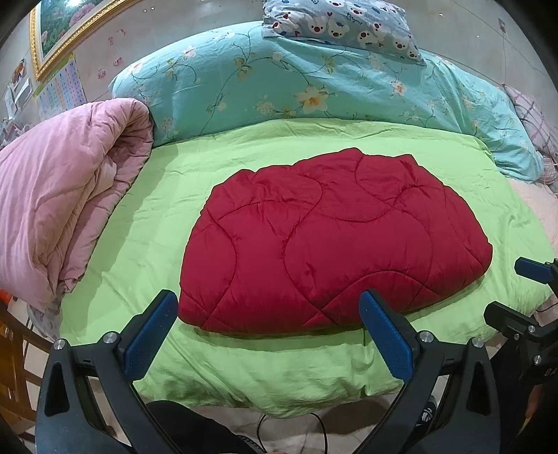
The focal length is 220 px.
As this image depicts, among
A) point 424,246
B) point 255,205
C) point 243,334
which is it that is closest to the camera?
point 424,246

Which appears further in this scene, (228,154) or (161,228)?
(228,154)

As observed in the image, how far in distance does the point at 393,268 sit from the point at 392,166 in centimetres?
21.8

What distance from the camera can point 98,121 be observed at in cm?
41.1

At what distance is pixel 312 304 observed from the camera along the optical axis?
229mm

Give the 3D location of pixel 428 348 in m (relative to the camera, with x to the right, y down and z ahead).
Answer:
(0.061, 0.046, 0.055)

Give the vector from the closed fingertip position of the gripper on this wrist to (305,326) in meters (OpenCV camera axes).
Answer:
(0.044, 0.081, 0.103)

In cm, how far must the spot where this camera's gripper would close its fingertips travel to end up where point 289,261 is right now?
12.0

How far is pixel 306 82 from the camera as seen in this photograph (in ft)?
1.734

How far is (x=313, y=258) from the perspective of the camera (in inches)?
9.55

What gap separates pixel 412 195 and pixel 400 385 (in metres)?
0.295

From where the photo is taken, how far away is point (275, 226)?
0.283m

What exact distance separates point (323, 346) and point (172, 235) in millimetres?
357

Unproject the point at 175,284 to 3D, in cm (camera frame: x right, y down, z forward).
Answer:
(-16.0, 9.7, 33.8)

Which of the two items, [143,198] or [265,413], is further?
[143,198]

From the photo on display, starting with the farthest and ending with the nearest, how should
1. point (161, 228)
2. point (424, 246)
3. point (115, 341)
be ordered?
point (161, 228) → point (424, 246) → point (115, 341)

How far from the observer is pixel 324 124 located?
61.3 cm

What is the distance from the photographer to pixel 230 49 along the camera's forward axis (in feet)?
1.509

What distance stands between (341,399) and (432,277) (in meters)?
0.216

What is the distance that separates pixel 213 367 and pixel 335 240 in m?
0.236

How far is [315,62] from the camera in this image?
1.609 feet

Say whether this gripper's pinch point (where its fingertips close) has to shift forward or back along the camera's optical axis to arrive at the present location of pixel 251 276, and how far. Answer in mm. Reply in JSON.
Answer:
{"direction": "forward", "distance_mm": 113}

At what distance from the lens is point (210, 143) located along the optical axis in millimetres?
638

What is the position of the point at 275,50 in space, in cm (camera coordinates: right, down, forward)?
(1.9, -51.0, 46.3)

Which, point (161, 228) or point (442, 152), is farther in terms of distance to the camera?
point (442, 152)

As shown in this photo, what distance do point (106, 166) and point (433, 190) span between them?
2.514 feet

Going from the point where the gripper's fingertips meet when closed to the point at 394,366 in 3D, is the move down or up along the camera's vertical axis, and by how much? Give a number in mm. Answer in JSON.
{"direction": "down", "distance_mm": 23}
